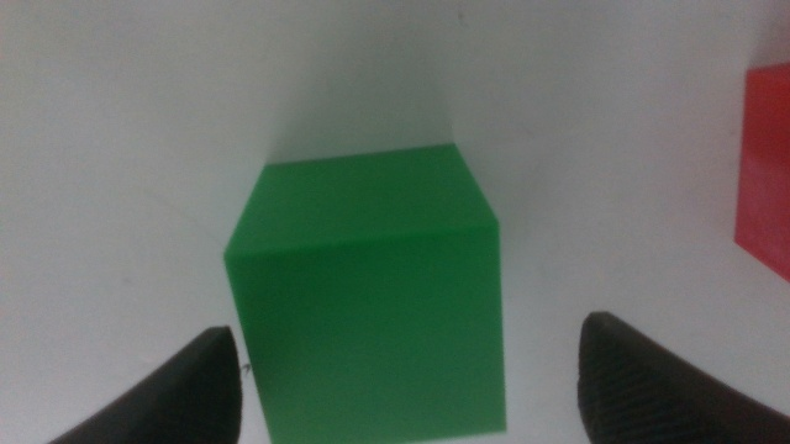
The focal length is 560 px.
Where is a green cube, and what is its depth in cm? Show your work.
Position in the image: (363, 250)
Edge pixels: (239, 314), (498, 285)
Size in the image = sqrt((498 - 239)**2 + (314 - 285)**2) = 261 px
Real size ~ 4.9 cm
Distance from the camera = focal length * real size / size in the image = 560 * 4.9 / 261 = 10.5 cm
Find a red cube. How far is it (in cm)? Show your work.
Position in the image: (763, 186)
Edge pixels: (762, 68), (762, 260)
Size in the image = 260 - 68 = 192 px
Real size ~ 5.0 cm
Distance from the camera = focal length * real size / size in the image = 560 * 5.0 / 192 = 14.6 cm
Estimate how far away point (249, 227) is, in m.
0.107
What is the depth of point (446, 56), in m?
0.134
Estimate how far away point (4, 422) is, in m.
0.161
